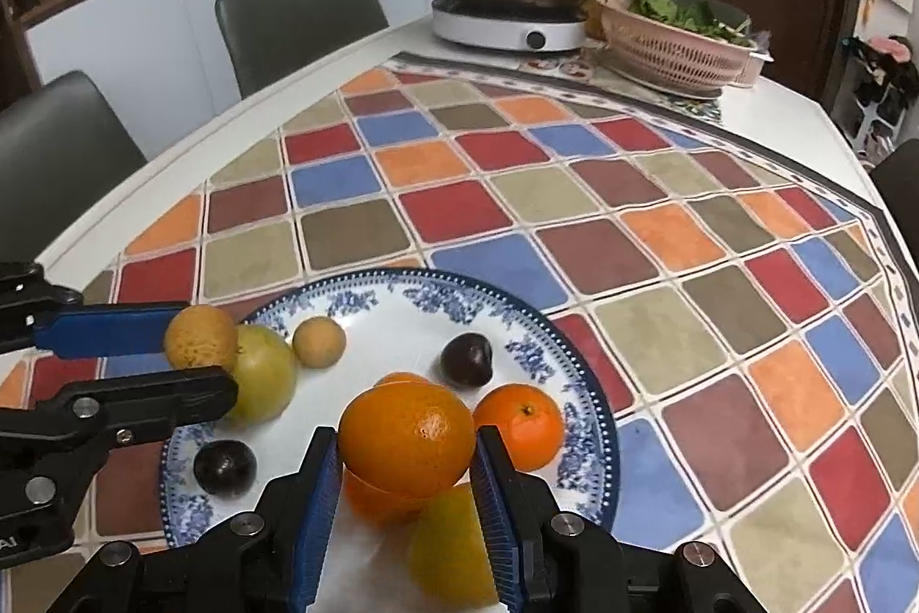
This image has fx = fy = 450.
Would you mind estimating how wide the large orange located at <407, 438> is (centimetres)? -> I'd put it at 3 centimetres.
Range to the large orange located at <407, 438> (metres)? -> The camera is 0.10 metres from the large orange located at <407, 438>.
